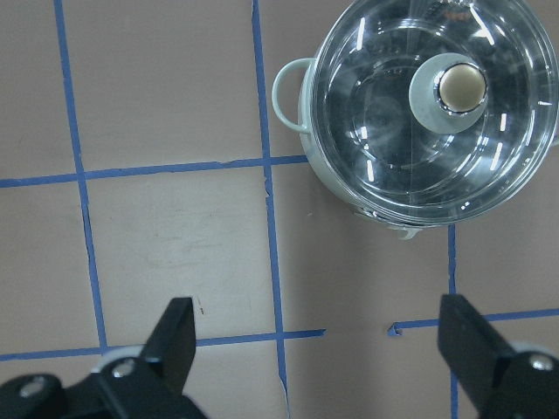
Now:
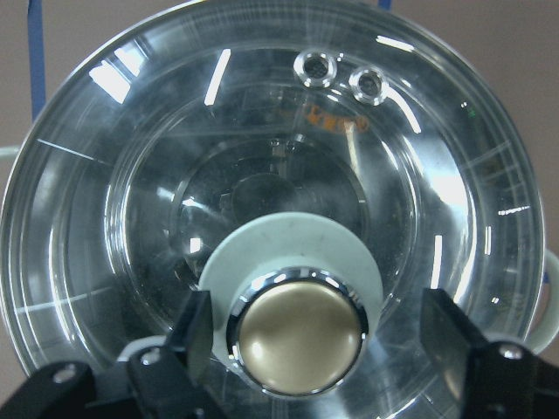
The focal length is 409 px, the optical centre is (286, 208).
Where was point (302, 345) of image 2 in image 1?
[465, 89]
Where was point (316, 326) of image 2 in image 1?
[469, 81]
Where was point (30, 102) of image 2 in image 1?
[255, 66]
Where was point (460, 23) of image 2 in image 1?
out of view
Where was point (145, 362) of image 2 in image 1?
on the gripper
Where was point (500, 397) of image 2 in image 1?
on the gripper
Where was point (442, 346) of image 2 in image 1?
on the gripper
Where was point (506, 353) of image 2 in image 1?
on the gripper
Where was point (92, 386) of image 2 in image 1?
on the gripper
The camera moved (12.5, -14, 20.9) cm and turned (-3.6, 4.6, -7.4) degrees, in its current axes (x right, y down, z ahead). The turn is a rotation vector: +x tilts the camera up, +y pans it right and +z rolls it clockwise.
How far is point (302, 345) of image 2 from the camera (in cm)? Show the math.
Match in image 1: (465, 89)
Lens distortion: small
Without the rotation = (465, 89) rotated by (3.6, -4.6, 7.4) degrees = (445, 87)
Shift in y = 87 − 345 = -258 px
Pixels from centre = 87 − 208 = -121 px
Depth = (focal length × move down − pixels from centre × move ahead) ÷ shift = (409 × (-14) − (-121) × 20.9) ÷ (-258) = (-5726 − (-2528.9)) ÷ (-258) = -3197.1 ÷ (-258) = 12.4 cm
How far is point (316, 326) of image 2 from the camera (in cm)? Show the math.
Match in image 1: (469, 81)
Lens distortion: small
Without the rotation = (469, 81) rotated by (3.6, -4.6, 7.4) degrees = (450, 80)
Shift in y = 80 − 326 = -246 px
Pixels from centre = 80 − 208 = -128 px
Depth = (focal length × move down − pixels from centre × move ahead) ÷ shift = (409 × (-14) − (-128) × 20.9) ÷ (-246) = (-5726 − (-2675.2)) ÷ (-246) = -3050.8 ÷ (-246) = 12.4 cm
